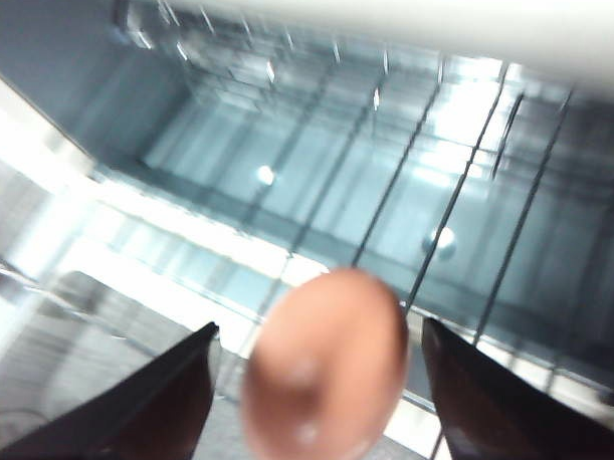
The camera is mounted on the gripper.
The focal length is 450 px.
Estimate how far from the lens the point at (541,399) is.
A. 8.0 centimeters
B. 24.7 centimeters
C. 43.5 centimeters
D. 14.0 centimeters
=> A.
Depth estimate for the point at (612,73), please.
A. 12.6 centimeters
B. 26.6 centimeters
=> A.
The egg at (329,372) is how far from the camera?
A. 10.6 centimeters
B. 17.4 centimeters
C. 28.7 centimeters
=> A.
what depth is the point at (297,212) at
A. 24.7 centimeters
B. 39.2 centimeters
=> A.
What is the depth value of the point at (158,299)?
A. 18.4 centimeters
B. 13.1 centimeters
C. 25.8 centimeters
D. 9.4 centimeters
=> C.
